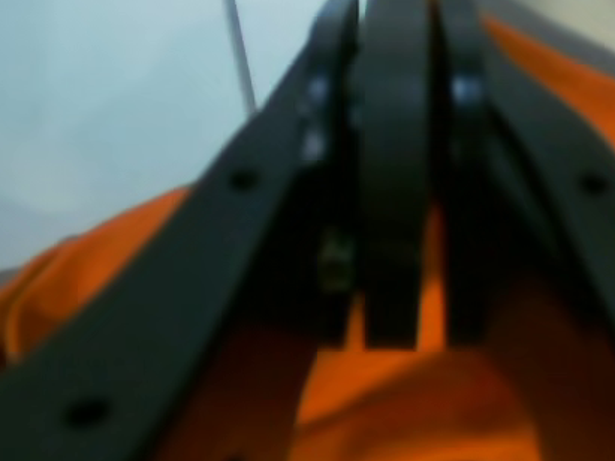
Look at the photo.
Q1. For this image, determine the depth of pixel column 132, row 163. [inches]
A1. Around 5.4 in.

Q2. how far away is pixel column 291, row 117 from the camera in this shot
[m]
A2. Its depth is about 0.090 m.

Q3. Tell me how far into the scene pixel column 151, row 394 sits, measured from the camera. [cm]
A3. Pixel column 151, row 394 sits about 6.3 cm away.

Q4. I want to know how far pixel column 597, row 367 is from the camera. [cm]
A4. 6.7 cm, roughly.

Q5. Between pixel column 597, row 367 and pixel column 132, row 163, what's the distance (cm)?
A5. Close to 9.0 cm.

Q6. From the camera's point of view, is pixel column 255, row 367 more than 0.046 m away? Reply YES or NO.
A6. YES

